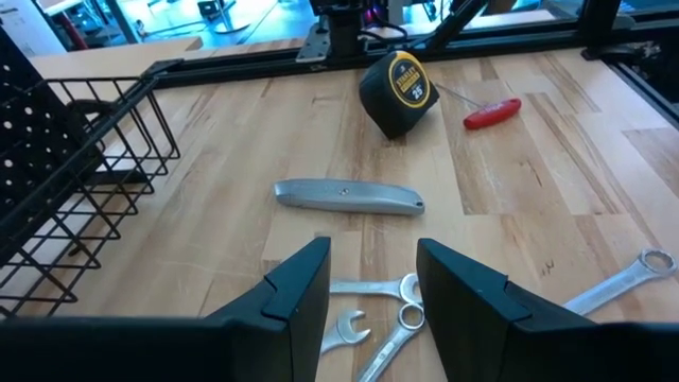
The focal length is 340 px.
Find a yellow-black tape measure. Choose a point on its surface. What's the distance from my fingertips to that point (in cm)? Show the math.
Where the fingertips would meet: at (374, 254), depth: about 11.0 cm
Yellow-black tape measure: at (395, 79), depth: about 36.6 cm
Forward = object depth - fingertip depth = 36.6 - 11.0 = 25.6 cm
Right of the fingertips: about 4.6 cm
Down from the fingertips: about -14.2 cm
Distance = sqrt(forward^2 + right^2 + down^2) = sqrt(25.6^2 + 4.6^2 + (-14.2)^2) = 29.6 cm
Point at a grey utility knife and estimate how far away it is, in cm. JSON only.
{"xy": [350, 198], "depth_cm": 31.6}
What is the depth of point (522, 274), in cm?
25.5
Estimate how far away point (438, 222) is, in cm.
30.4
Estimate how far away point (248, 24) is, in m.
3.35
